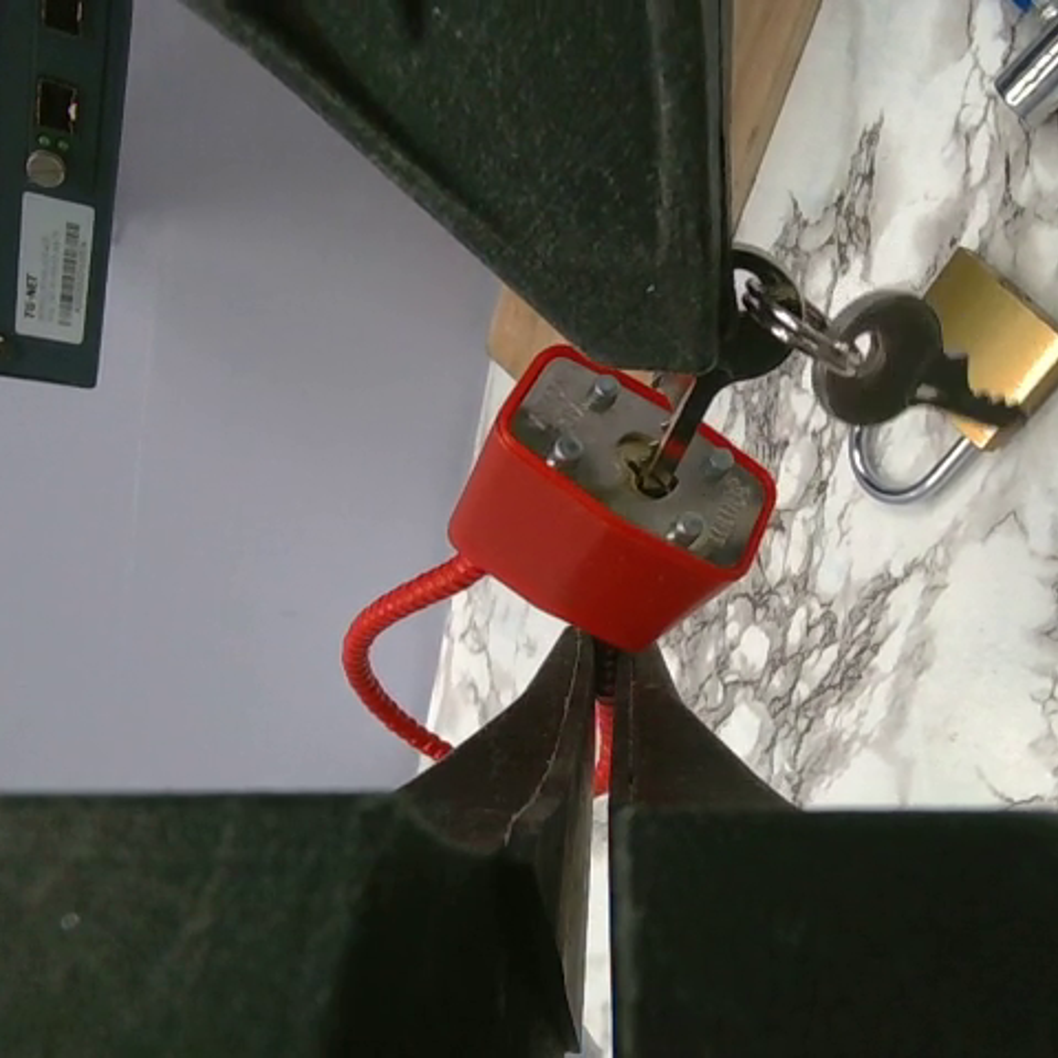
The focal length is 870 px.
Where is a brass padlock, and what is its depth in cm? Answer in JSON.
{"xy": [1019, 353], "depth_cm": 31.6}
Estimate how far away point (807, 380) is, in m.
0.42
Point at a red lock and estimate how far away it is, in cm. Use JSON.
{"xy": [558, 519], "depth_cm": 10.6}
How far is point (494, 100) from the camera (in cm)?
6.8
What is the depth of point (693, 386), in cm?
9.9
